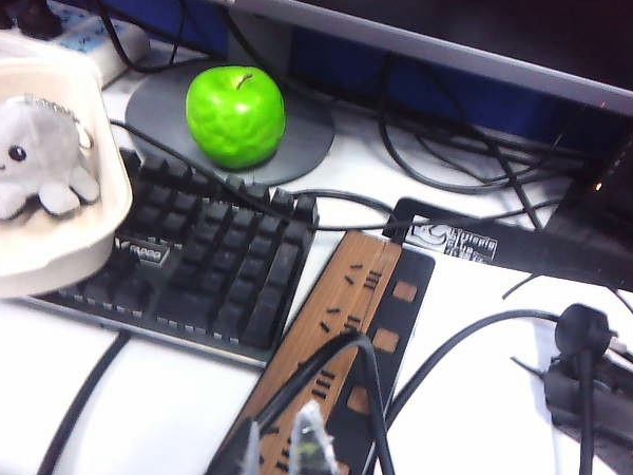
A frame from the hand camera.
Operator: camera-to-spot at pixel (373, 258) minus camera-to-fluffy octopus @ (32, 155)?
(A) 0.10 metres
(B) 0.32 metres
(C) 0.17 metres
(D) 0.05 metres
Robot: (D)
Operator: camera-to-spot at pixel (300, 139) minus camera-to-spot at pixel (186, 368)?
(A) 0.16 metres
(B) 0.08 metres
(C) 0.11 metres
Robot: (A)
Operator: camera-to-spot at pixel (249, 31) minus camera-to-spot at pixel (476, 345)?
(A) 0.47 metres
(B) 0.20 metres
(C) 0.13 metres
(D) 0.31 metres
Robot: (C)
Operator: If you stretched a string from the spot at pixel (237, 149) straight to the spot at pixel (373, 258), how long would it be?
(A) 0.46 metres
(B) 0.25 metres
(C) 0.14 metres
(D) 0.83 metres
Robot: (C)
